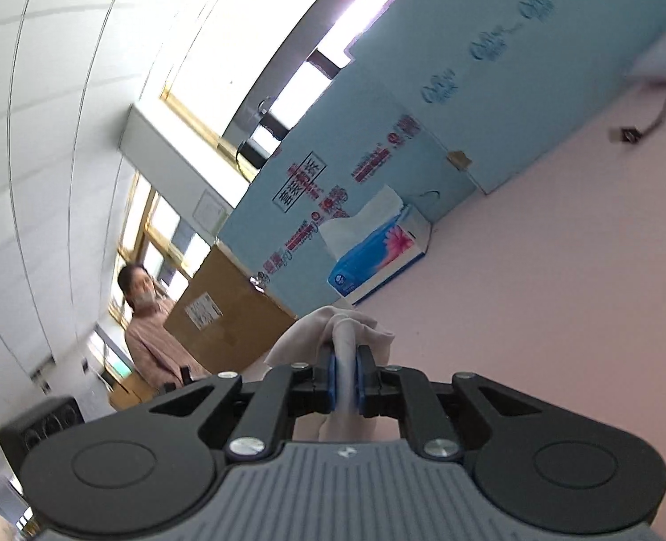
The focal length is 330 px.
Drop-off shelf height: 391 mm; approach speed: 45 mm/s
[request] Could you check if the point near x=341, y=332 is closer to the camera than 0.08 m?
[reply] no
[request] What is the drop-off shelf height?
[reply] The drop-off shelf height is 391 mm.
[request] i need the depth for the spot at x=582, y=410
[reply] Roughly 0.10 m from the viewpoint.
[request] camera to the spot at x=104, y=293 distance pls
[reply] 4.01 m.
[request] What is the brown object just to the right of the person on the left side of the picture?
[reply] A cardboard box
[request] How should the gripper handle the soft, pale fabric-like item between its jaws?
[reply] Pinch a fold of it gently and lift it slowly so that it doesn't slip or snag.
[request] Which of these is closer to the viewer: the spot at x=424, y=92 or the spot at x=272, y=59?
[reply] The spot at x=424, y=92 is closer to the camera.
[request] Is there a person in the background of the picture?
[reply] Yes, someone is visible in the background on the left.
